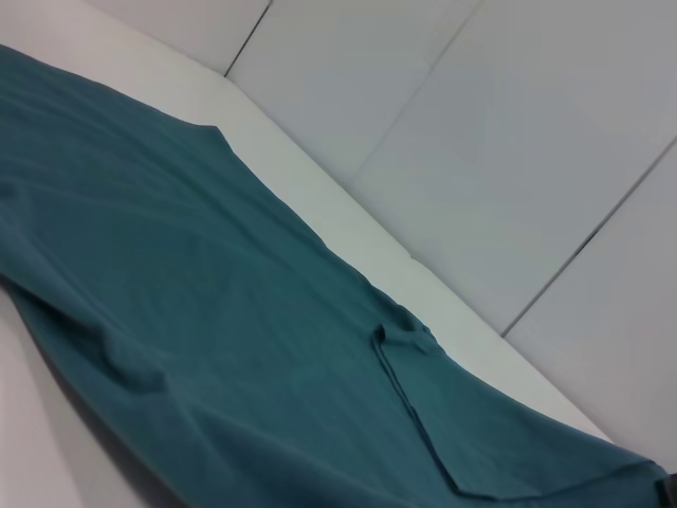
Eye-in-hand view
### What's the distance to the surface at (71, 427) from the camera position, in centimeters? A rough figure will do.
~30 cm

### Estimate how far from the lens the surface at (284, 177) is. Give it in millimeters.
~944 mm

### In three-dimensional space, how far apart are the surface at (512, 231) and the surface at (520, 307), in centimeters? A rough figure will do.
~12 cm

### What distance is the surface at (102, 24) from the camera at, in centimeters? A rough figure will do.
~101 cm

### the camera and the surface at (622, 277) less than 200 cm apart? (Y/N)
Y

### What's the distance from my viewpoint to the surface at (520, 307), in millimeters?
~974 mm

